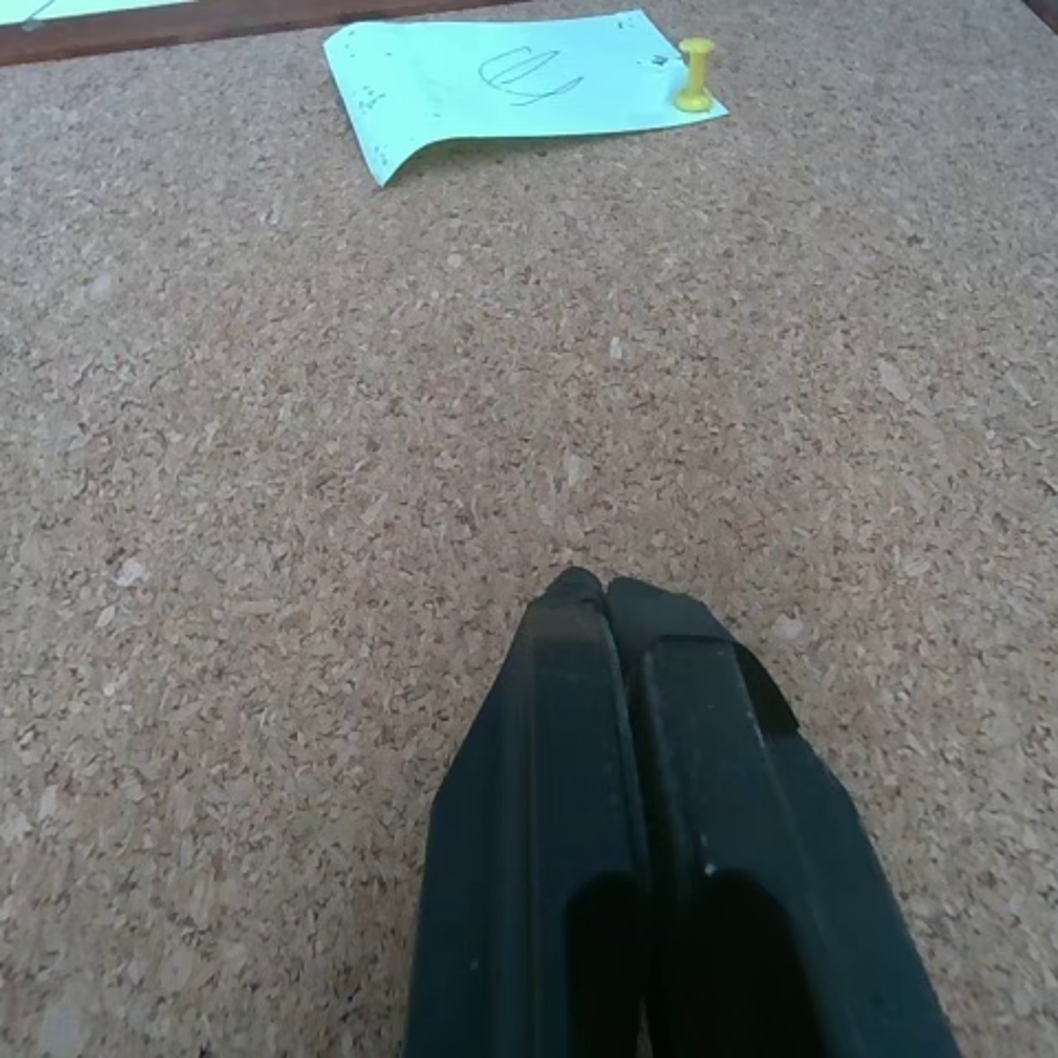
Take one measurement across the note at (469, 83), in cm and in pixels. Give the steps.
Physical span ≈ 7.2 cm
Edges: (346, 108), (672, 44)
Span in pixels = sqrt((672 - 346)^2 + (108 - 44)^2) = 332 px
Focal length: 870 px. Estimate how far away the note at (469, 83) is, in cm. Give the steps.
Depth = focal length * physical span / span in pixels = 870 * 7.2 / 332 = 18.9 cm
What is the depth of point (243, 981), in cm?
8.4
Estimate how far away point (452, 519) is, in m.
0.115
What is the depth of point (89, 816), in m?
0.095
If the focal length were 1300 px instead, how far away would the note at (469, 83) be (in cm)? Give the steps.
Depth = focal length * physical span / span in pixels = 1300 * 7.2 / 332 = 28.2 cm
